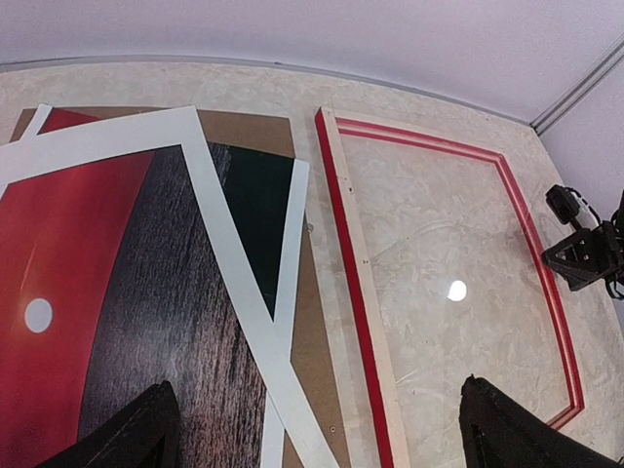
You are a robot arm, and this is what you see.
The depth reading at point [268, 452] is 215 mm.
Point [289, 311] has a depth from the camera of 273 mm.
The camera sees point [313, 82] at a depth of 422 mm.
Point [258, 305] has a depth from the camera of 266 mm.
